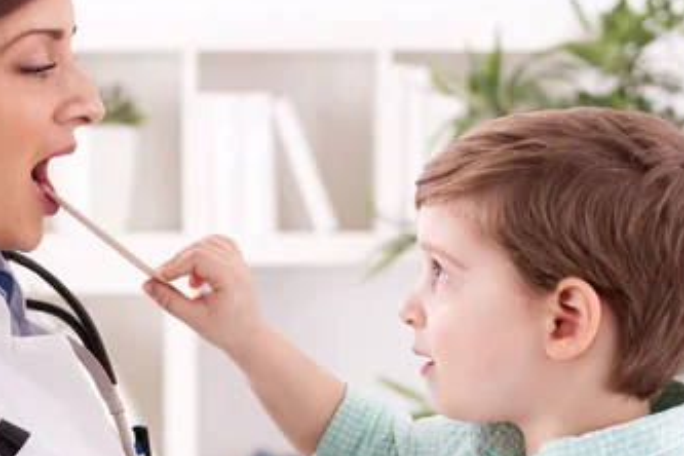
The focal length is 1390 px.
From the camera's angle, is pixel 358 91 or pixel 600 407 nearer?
pixel 600 407

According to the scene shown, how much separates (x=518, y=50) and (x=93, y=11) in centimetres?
92

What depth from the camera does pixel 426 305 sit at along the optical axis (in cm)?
127

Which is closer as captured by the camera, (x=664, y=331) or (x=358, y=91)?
(x=664, y=331)

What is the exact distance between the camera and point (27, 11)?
112 cm

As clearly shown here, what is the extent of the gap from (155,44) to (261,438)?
0.91 metres

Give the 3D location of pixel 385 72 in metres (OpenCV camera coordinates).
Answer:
(0.08, -0.29, 2.64)

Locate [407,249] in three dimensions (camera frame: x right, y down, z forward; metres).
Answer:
(0.12, 0.04, 2.57)

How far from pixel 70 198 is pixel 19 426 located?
1569 millimetres

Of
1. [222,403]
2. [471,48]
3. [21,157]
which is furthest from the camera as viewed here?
[222,403]

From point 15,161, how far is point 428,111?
1.54 meters

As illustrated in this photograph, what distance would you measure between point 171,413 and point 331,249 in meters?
0.44

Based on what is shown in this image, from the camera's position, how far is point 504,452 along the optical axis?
1.33m

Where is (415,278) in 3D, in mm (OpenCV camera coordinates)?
(159, 109, 3013)

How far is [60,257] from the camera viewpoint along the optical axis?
2620mm

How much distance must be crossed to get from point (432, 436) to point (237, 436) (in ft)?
5.23

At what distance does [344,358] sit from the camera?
3.01m

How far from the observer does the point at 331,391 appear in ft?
4.91

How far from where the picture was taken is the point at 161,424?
111 inches

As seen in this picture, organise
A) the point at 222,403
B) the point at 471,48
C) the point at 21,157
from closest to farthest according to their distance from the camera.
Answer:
1. the point at 21,157
2. the point at 471,48
3. the point at 222,403

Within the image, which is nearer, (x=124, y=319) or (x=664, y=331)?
(x=664, y=331)

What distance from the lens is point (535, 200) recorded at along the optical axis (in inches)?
47.5

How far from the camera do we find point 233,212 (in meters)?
2.64
